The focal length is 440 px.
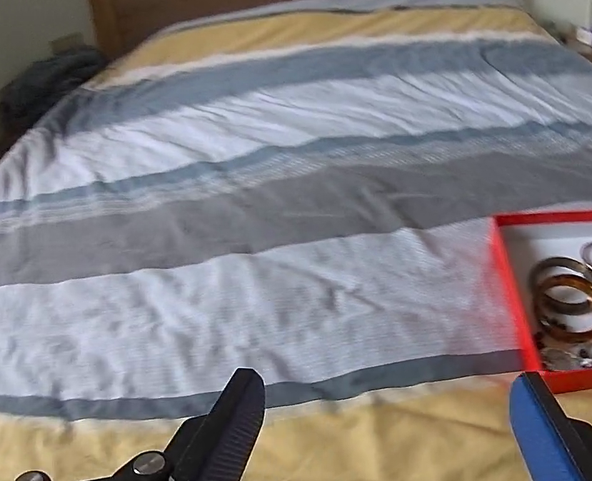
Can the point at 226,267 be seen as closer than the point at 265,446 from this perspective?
No

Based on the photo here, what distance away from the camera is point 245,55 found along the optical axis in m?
1.278

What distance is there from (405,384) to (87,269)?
423 millimetres

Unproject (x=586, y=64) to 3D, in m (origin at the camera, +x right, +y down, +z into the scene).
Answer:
(0.807, -0.532, 0.997)

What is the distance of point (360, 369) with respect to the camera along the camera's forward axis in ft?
1.158

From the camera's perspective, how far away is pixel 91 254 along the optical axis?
1.836 ft

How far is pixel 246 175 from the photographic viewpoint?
2.138 ft

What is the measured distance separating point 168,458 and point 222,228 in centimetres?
48.2

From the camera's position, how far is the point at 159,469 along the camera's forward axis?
0.254 ft

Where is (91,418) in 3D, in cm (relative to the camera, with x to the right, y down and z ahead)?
(-19.6, 15.7, 35.3)

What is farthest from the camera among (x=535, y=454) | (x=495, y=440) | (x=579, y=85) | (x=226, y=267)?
(x=579, y=85)

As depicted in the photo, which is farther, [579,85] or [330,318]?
[579,85]

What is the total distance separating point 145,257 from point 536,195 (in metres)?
0.504

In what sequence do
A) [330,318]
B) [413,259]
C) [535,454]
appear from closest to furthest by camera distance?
[535,454] < [330,318] < [413,259]

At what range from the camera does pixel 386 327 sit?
383mm

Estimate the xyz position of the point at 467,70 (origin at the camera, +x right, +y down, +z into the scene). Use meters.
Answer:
(0.396, -0.419, 0.950)

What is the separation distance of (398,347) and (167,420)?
0.212 m

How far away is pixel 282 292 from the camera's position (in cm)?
44.1

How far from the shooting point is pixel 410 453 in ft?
0.928

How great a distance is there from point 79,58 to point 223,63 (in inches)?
35.03

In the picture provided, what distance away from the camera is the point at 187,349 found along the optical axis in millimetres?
404

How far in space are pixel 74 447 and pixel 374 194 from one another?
0.447m

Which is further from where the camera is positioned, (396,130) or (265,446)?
(396,130)
